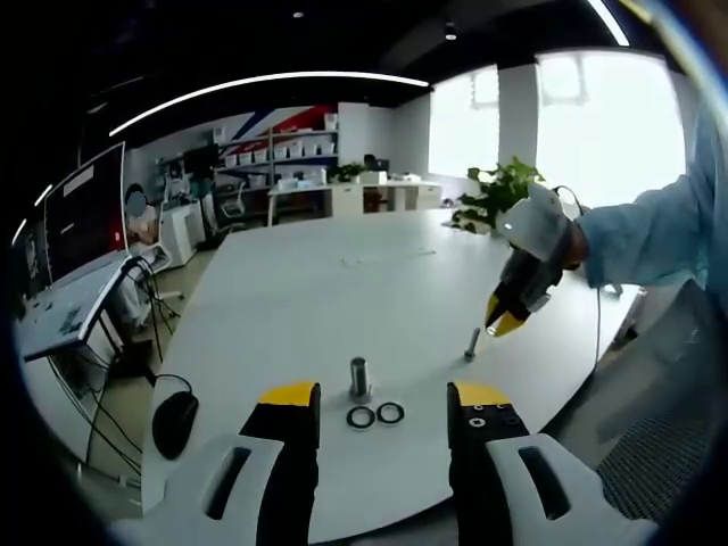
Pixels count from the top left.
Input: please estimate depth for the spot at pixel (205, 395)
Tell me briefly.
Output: Roughly 0.8 feet.
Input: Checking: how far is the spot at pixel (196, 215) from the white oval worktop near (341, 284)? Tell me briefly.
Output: 12.6 feet
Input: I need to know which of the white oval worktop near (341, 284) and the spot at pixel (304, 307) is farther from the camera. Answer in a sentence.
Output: The farther one is the white oval worktop near (341, 284).
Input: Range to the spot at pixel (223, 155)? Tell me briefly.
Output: Around 13.6 feet.
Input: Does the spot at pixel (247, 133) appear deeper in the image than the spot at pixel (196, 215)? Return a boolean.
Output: True
